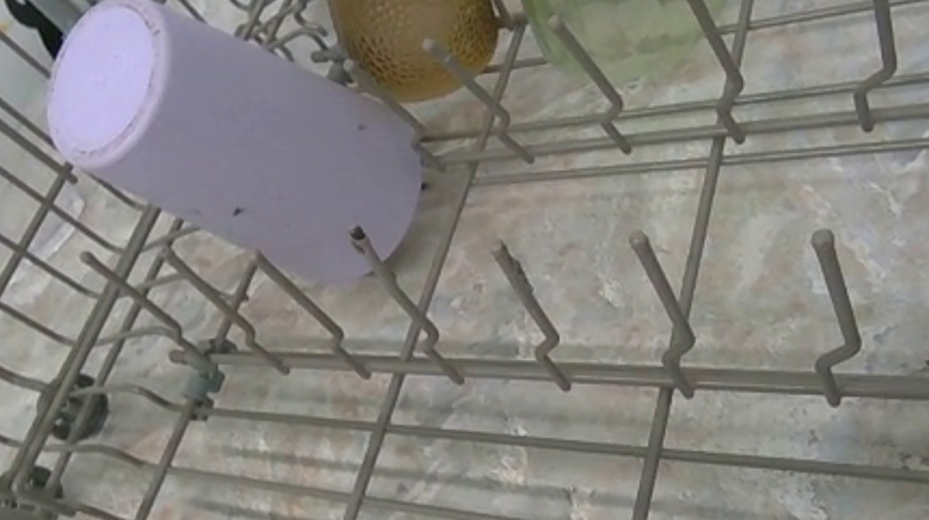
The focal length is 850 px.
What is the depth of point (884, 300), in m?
0.292
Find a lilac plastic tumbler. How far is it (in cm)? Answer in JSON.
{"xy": [202, 124], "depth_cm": 27.9}
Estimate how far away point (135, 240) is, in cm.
46.7
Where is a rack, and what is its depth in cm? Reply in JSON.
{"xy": [575, 316], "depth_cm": 34.8}
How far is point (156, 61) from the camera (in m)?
0.271
